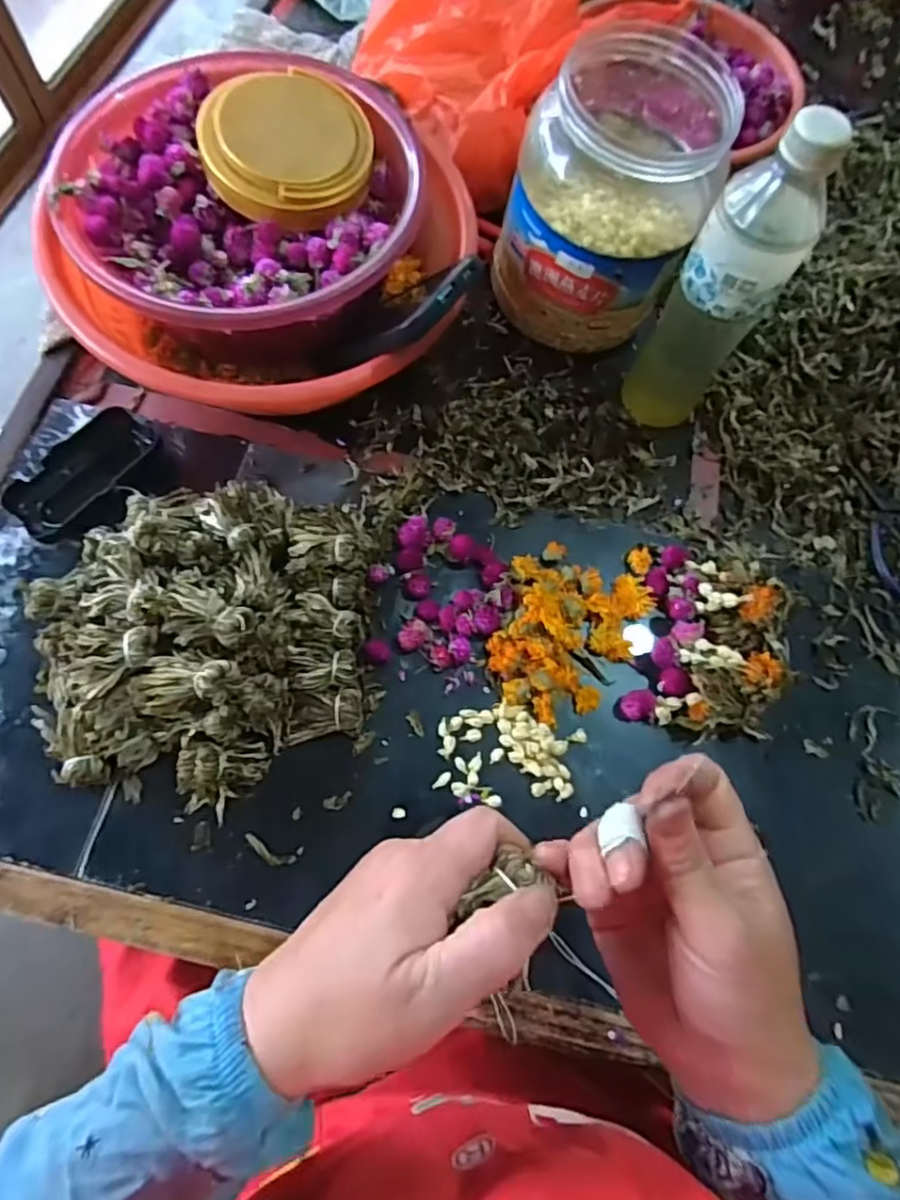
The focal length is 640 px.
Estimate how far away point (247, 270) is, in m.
0.42
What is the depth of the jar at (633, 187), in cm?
49.3
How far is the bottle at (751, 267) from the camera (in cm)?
43.6
